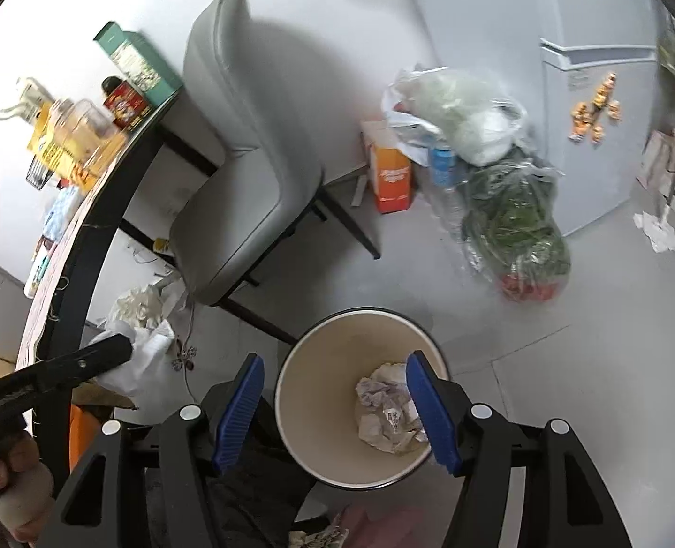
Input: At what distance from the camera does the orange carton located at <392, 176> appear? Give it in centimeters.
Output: approximately 85.4 centimeters
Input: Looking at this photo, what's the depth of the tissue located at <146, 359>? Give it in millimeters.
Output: approximately 144 millimeters
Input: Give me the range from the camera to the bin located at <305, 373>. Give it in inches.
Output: approximately 16.8 inches
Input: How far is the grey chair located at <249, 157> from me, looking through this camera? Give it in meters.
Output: approximately 0.754 meters
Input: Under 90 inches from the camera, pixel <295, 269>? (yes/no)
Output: yes
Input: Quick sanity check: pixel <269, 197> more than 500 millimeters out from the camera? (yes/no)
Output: yes
